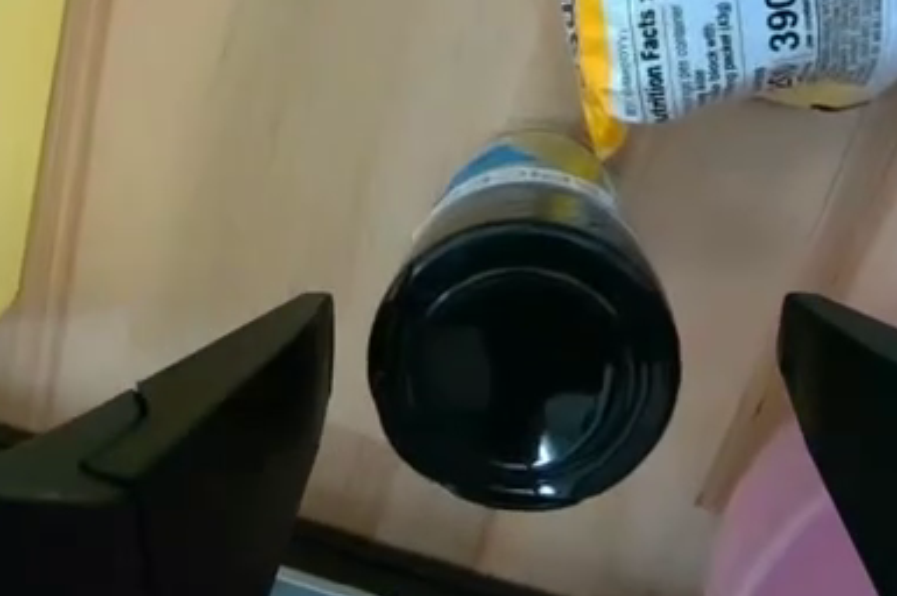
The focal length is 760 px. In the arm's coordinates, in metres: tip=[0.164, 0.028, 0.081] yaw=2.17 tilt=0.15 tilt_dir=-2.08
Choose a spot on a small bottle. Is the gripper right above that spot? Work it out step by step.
Small bottle: pixel (525, 336)
Where the gripper would land: (563, 322)
Error right in the picture ≈ -0.005 m
Error up in the picture ≈ 0.003 m
Picture right, in the arm's axes = (cos(yaw), sin(yaw)) = (cos(2.17), sin(2.17)) = (-0.564, 0.826)
Picture up, in the arm's axes = (-sin(yaw), cos(yaw)) = (-0.826, -0.564)
Move = error right × picture right + error up × picture up = -0.005 × (-0.564, 0.826) + 0.003 × (-0.826, -0.564) = (0.000, -0.006) m
Target = tip + move = (0.164, 0.028) + (0.000, -0.006) = (0.164, 0.022) m
Distance to move = √(0.000² + (-0.006)²) = 0.006 m
Lined up (within 0.02 m)? 0.006 < 0.02, so yes
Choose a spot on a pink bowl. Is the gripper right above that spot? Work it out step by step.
Pink bowl: pixel (784, 536)
Where the gripper would land: (563, 322)
Error right in the picture ≈ 0.044 m
Error up in the picture ≈ -0.053 m
Picture right, in the arm's axes = (cos(yaw), sin(yaw)) = (cos(2.17), sin(2.17)) = (-0.564, 0.826)
Picture up, in the arm's axes = (-sin(yaw), cos(yaw)) = (-0.826, -0.564)
Move = error right × picture right + error up × picture up = 0.044 × (-0.564, 0.826) + (-0.053) × (-0.826, -0.564) = (0.019, 0.066) m
Target = tip + move = (0.164, 0.028) + (0.019, 0.066) = (0.183, 0.094) m
Distance to move = √(0.019² + 0.066²) = 0.069 m
Lined up (within 0.02 m)? 0.069 ≥ 0.02, so no
